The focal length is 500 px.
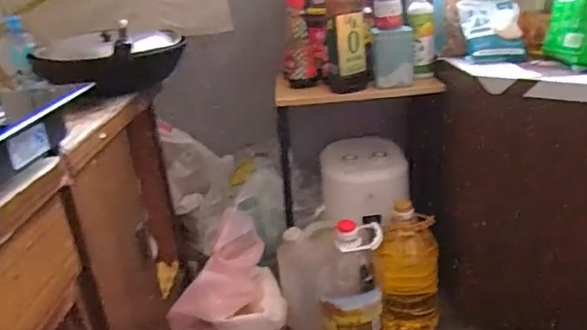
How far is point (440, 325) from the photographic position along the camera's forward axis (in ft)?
3.95

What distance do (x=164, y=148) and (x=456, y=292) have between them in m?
0.86

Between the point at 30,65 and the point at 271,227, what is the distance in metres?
0.69

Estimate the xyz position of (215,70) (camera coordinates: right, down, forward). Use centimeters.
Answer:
(-22.8, -28.0, 148.8)

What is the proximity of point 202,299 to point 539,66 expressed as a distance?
3.044ft

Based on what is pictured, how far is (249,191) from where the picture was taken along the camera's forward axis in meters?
1.30

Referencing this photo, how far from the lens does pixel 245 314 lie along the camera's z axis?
1199 millimetres

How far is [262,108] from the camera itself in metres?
1.52

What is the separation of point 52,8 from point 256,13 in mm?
535

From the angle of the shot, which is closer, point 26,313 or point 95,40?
point 26,313

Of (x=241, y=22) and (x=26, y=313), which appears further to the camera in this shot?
(x=241, y=22)

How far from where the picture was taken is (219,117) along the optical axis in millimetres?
1518

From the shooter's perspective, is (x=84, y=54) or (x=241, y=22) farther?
(x=241, y=22)

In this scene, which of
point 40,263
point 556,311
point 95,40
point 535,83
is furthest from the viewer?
point 95,40

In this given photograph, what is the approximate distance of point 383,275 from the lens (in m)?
1.17

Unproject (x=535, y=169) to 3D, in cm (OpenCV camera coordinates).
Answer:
(51.4, 1.1, 101.1)

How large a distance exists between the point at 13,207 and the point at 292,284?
73.8cm

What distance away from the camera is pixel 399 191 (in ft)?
4.38

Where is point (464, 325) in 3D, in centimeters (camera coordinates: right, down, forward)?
(41.4, 38.8, 117.2)

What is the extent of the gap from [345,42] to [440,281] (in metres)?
0.63

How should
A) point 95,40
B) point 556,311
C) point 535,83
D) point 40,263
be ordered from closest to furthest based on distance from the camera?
1. point 40,263
2. point 535,83
3. point 556,311
4. point 95,40

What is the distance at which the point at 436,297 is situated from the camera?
47.61 inches

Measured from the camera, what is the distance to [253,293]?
4.062ft
